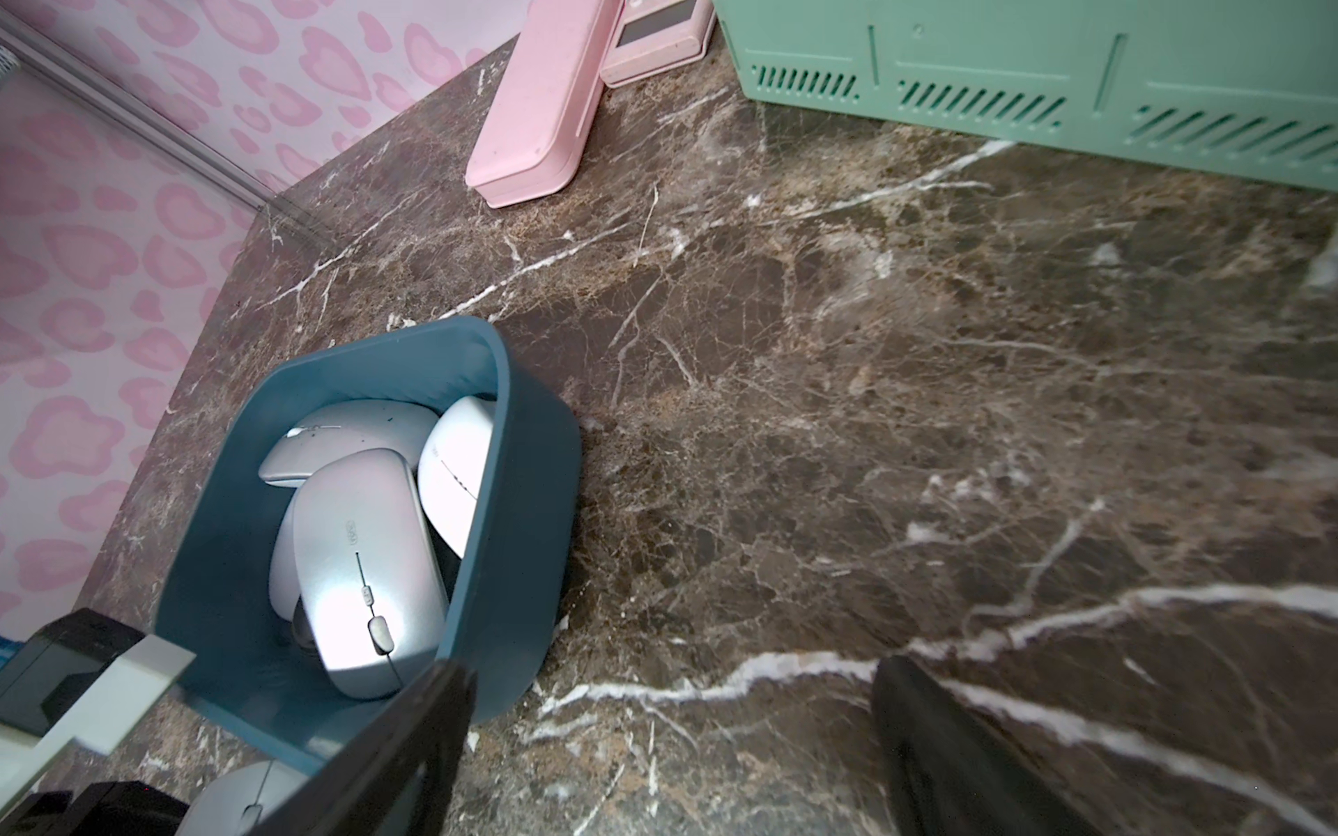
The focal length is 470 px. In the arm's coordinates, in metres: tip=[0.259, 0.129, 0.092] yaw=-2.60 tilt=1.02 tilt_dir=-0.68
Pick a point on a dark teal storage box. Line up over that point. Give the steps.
Dark teal storage box: at (534, 465)
Where the gripper would land: (781, 682)
Error right in the picture: about -0.081 m
Error up in the picture: about 0.072 m
Picture right, in the arm's axes = (cos(yaw), sin(yaw)) = (cos(-2.60), sin(-2.60)) = (-0.857, -0.516)
Picture up, in the arm's axes = (-sin(yaw), cos(yaw)) = (0.516, -0.857)
Move = error right * picture right + error up * picture up = -0.081 * (-0.857, -0.516) + 0.072 * (0.516, -0.857) = (0.107, -0.020) m
Goal = tip + move = (0.259, 0.129) + (0.107, -0.020) = (0.366, 0.109) m
Length of the move = sqrt(0.107^2 + (-0.020)^2) = 0.109 m
Lined up already (within 0.02 m)? 0.109 >= 0.02, so no
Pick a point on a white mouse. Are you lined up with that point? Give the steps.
White mouse: at (451, 478)
Where the gripper would land: (781, 682)
Error right in the picture: about -0.140 m
Error up in the picture: about 0.078 m
Picture right, in the arm's axes = (cos(yaw), sin(yaw)) = (cos(-2.60), sin(-2.60)) = (-0.857, -0.516)
Picture up, in the arm's axes = (-sin(yaw), cos(yaw)) = (0.516, -0.857)
Move = error right * picture right + error up * picture up = -0.140 * (-0.857, -0.516) + 0.078 * (0.516, -0.857) = (0.160, 0.005) m
Goal = tip + move = (0.259, 0.129) + (0.160, 0.005) = (0.419, 0.134) m
Length of the move = sqrt(0.160^2 + 0.005^2) = 0.160 m
Lined up (within 0.02 m)? 0.160 >= 0.02, so no
